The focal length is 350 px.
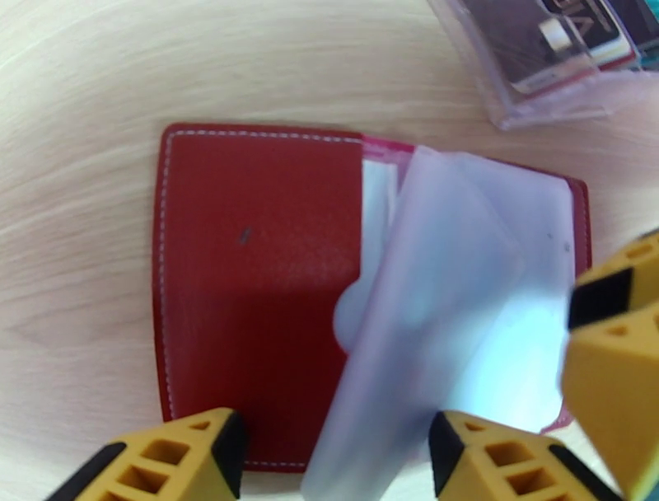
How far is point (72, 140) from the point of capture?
8.8 cm

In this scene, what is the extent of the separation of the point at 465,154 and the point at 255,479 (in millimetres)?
129

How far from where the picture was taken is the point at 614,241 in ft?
0.400

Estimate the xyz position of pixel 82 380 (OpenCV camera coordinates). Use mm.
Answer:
(-85, 42, 87)

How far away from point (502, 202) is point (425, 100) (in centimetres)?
4.3

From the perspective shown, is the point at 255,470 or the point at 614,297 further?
the point at 255,470

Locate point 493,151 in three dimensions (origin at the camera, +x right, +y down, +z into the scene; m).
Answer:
(0.058, -0.038, 0.111)

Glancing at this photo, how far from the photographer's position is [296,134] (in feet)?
0.321

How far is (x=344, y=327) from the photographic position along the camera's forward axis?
0.097 meters

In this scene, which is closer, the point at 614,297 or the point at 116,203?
the point at 614,297

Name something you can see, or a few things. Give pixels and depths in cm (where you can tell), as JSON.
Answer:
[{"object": "credit cards", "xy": [568, 41], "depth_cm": 7.7}, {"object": "card holder", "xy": [247, 272], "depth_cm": 9.4}, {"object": "clear plastic rack", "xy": [527, 103]}]

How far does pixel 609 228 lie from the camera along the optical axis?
4.77 inches

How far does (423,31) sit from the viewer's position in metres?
0.108

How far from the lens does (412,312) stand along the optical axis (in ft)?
0.301

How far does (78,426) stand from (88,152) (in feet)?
0.320

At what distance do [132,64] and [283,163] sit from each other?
7.1 cm

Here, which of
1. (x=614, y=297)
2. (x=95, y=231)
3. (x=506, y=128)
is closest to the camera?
(x=614, y=297)

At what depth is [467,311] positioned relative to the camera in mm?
96
